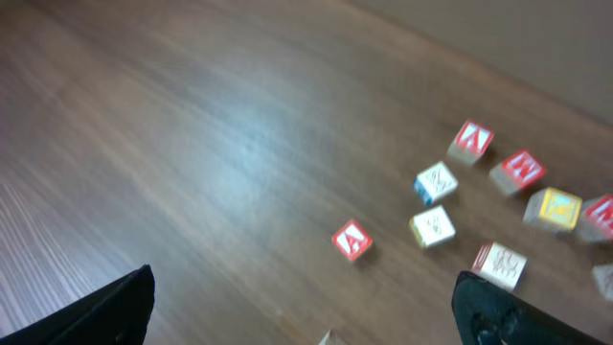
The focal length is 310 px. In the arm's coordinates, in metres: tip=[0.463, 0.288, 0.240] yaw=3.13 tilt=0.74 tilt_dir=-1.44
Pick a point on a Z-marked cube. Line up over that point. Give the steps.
Z-marked cube: at (499, 264)
Spot straight below the gripper: (334, 274)
Error right in the image ≈ 0.156 m
Error up in the image ≈ 0.010 m
Image right, in the arm's axes = (cos(yaw), sin(yaw)) = (cos(3.13), sin(3.13)) = (-1.000, 0.012)
Image up, in the arm's axes = (-sin(yaw), cos(yaw)) = (-0.012, -1.000)
Move = error right × image right + error up × image up = 0.156 × (-1.000, 0.012) + 0.010 × (-0.012, -1.000) = (-0.156, -0.008) m
Goal = tip + move = (0.463, 0.288) + (-0.156, -0.008) = (0.307, 0.280) m
Length of the move = √((-0.156)² + (-0.008)²) = 0.156 m
Already lined up (within 0.02 m)? 0.156 ≥ 0.02, so no
